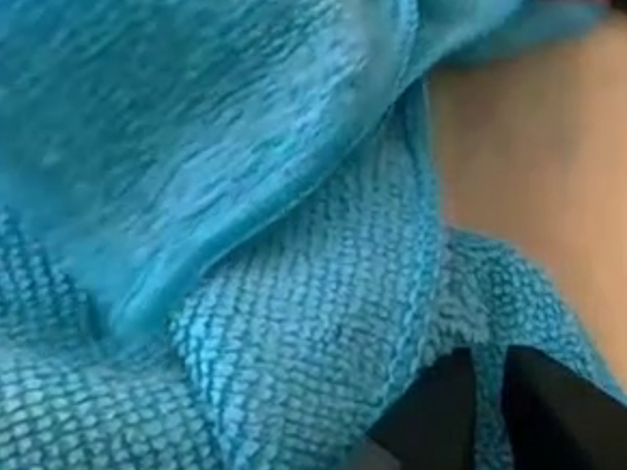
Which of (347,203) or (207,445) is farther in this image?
(347,203)

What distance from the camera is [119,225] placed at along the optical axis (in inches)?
4.03

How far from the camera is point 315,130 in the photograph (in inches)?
3.98

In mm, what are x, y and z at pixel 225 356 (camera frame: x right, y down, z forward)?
(-11, 15, 89)

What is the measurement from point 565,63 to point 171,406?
132 mm

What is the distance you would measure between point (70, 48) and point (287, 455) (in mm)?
61

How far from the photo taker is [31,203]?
102mm

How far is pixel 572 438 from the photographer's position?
0.069 metres

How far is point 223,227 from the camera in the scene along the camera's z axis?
98 millimetres

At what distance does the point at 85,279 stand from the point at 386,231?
4.3 cm

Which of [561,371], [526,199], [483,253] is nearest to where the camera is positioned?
[561,371]

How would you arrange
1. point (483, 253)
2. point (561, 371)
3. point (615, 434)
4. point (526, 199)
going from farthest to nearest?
point (526, 199)
point (483, 253)
point (561, 371)
point (615, 434)

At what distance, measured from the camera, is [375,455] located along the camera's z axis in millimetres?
68

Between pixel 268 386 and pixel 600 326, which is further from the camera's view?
pixel 600 326

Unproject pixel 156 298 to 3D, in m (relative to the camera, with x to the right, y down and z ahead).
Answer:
(-0.020, 0.009, 0.097)

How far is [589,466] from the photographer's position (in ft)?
0.209

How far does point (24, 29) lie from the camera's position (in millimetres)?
98

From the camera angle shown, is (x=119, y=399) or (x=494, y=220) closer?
(x=119, y=399)

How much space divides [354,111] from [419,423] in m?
0.049

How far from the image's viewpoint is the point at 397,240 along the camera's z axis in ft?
0.345

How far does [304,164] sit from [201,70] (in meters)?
0.021

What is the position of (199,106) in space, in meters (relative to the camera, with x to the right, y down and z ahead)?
(-0.016, -0.018, 0.105)
